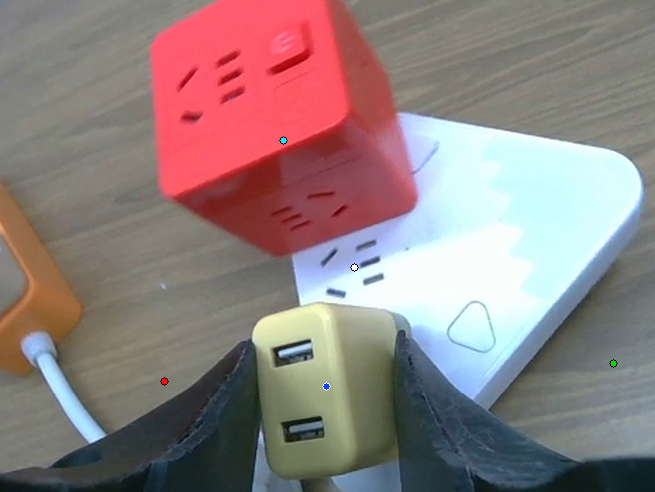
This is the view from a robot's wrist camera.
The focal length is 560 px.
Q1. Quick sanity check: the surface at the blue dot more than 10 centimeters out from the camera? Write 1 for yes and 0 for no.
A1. 1

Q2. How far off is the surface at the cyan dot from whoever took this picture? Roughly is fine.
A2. 15 centimeters

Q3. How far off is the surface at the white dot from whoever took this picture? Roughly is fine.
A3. 20 centimeters

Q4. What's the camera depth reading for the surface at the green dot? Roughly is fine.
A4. 17 centimeters

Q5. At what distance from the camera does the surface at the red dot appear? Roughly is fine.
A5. 23 centimeters

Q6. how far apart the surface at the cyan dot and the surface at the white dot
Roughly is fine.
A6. 6 centimeters

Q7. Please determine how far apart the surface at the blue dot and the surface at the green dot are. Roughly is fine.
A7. 10 centimeters

